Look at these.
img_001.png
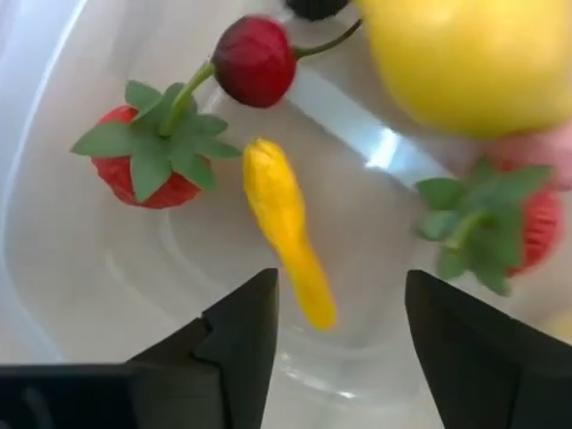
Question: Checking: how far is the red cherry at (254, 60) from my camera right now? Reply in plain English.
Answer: Looks like 10.2 cm.

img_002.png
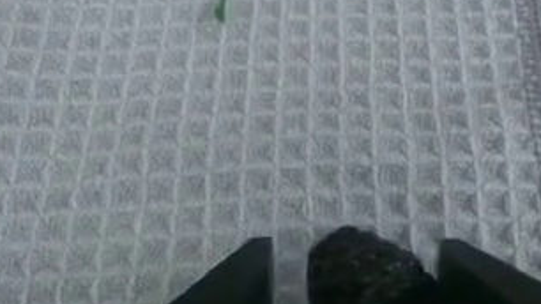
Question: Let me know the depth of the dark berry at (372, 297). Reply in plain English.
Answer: That's 9.7 cm.

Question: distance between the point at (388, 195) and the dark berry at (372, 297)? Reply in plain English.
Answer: My estimate is 2.9 cm.

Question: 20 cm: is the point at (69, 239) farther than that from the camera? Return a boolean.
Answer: false

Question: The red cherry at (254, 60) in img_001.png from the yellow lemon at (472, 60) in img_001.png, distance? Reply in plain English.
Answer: I'd say 5.3 cm.

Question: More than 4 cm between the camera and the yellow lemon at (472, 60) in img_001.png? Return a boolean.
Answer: true

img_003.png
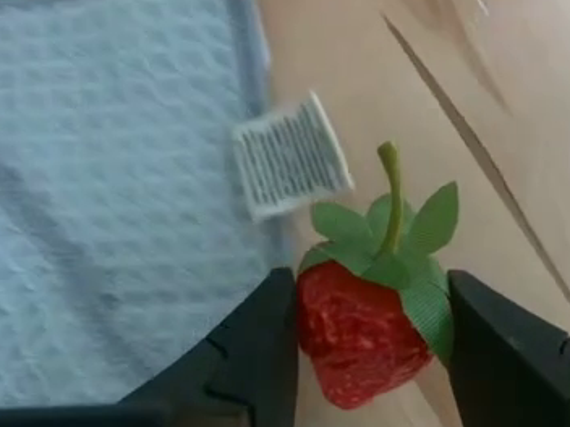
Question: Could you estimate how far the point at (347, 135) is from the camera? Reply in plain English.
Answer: 13.5 cm or so.

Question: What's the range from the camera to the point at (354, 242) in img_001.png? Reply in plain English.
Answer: About 13.6 cm.

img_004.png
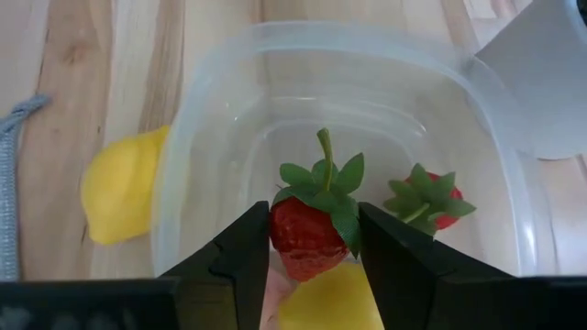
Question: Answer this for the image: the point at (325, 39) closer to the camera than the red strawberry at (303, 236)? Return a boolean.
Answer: false

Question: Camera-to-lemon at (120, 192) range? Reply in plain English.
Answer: 12.8 cm or so.

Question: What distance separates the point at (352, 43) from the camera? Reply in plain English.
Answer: Estimated at 16.1 cm.

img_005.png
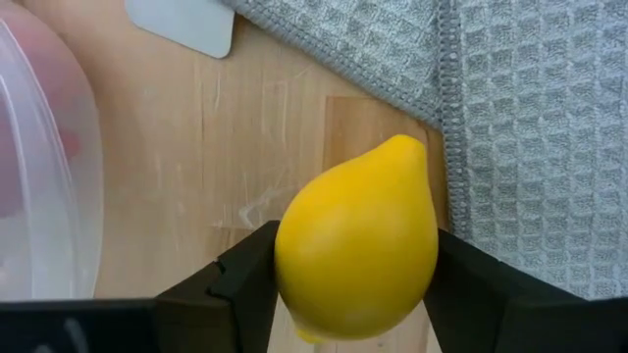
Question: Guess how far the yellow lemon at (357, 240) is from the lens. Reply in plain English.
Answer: 7.5 cm from the camera.

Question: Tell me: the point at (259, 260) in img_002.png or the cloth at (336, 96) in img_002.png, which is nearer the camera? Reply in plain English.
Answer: Should be the point at (259, 260) in img_002.png.

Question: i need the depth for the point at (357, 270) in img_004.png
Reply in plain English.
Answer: The depth is 12.8 cm.

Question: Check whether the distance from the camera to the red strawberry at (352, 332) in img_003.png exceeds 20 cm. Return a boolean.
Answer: false

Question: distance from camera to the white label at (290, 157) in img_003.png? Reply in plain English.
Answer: I'd estimate 12.7 cm.

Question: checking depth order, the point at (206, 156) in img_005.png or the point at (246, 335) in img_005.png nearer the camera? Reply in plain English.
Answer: Pretty sure it's the point at (246, 335) in img_005.png.

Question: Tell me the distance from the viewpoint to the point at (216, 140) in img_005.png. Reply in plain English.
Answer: Its depth is about 10.9 cm.

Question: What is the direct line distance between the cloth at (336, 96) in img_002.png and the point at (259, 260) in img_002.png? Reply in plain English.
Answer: Close to 5.2 cm.

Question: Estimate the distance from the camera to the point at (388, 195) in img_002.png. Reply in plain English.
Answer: 12.0 cm or so.

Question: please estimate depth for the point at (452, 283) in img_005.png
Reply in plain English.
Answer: I'd estimate 7.7 cm.

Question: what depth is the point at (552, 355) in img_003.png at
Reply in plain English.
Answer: I'd say 6.8 cm.

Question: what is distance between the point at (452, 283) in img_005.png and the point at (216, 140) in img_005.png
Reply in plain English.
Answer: About 8.4 cm, straight-line.

